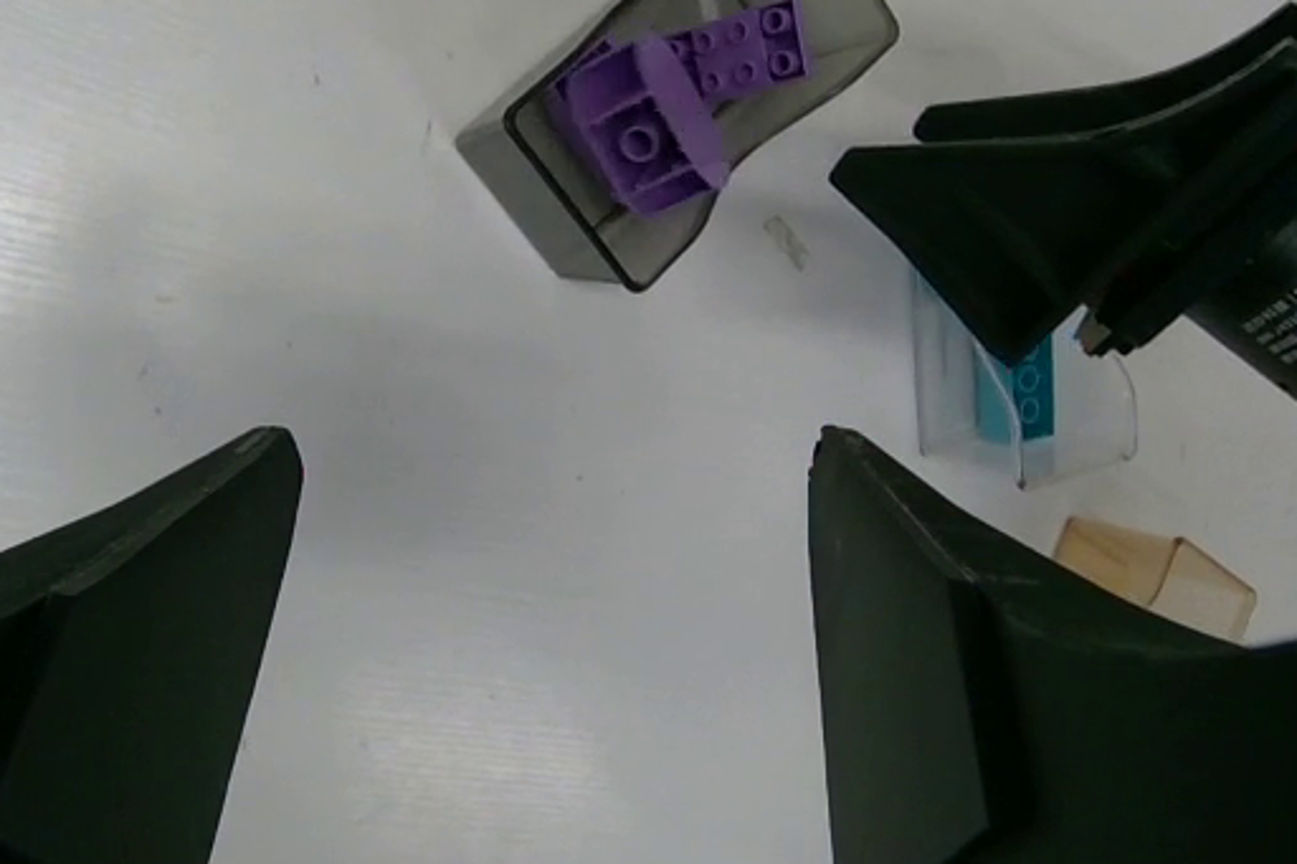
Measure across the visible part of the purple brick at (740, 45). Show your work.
Physical span ≈ 3.3 cm
Opposite edges: (730, 15), (756, 92)
Span in the image = √((756 − 730)² + (92 − 15)²) = 81 px
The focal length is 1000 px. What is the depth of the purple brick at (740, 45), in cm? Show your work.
Distance from the camera = focal length × physical span ÷ span in the image = 1000 × 3.3 ÷ 81 = 40.7 cm
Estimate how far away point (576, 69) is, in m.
0.376
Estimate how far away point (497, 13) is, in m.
0.388
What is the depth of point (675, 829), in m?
0.454
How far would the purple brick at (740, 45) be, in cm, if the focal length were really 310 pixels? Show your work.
Distance from the camera = focal length × physical span ÷ span in the image = 310 × 3.3 ÷ 81 = 12.6 cm
